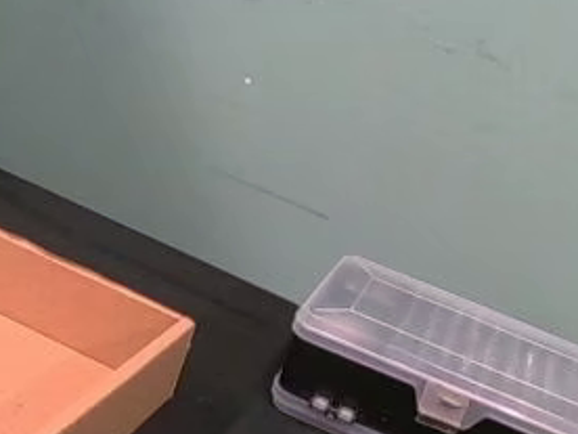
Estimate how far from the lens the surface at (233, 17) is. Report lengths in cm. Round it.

75 cm.

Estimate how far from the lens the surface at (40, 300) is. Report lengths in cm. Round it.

37 cm.

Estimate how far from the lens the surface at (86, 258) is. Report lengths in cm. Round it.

46 cm.

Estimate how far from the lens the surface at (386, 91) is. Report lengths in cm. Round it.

71 cm.

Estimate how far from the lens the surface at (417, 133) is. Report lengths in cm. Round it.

71 cm.

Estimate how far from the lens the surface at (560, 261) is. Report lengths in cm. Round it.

69 cm.

